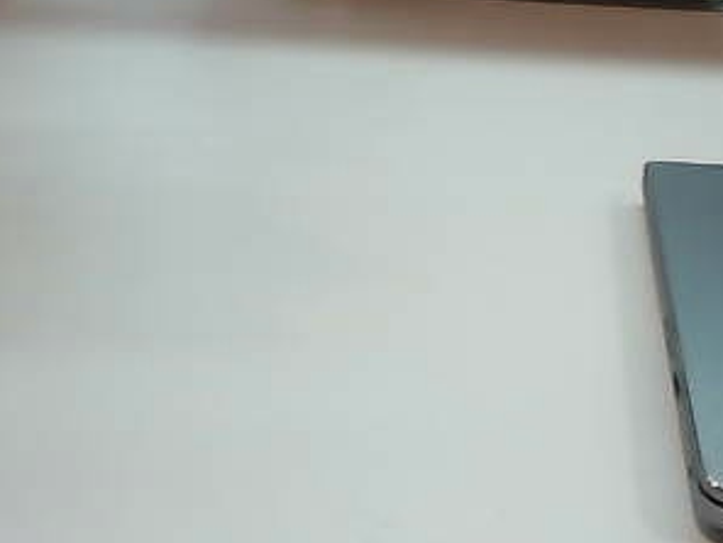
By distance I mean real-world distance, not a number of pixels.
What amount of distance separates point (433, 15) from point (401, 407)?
430mm

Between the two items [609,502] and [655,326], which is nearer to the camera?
[609,502]

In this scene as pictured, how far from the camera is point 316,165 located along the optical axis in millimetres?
545

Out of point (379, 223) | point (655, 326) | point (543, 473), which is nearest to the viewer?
point (543, 473)

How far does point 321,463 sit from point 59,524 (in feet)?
0.250

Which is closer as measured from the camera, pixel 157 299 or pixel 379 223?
pixel 157 299

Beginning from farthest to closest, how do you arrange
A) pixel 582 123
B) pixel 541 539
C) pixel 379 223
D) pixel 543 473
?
pixel 582 123 → pixel 379 223 → pixel 543 473 → pixel 541 539

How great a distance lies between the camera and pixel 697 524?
1.051 ft

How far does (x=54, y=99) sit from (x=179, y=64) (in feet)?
0.252

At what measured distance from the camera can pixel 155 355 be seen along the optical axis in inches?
16.05

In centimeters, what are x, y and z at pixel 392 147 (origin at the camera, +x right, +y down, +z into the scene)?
(1.5, -6.2, 56.2)

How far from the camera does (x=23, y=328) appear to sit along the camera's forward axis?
42.5cm

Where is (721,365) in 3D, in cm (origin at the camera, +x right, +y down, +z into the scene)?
(11.9, 3.1, 35.4)

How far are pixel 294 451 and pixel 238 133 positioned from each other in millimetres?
258

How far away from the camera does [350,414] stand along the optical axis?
373 millimetres

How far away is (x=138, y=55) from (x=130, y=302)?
0.277 m

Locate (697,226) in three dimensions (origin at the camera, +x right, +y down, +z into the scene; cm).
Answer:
(13.7, -1.9, 44.0)

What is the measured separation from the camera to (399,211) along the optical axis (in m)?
0.500

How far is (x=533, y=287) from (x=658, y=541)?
5.82 inches

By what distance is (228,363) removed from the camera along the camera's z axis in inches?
15.81

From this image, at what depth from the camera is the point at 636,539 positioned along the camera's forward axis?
31.5 centimetres

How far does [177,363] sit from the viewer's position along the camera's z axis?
403 millimetres
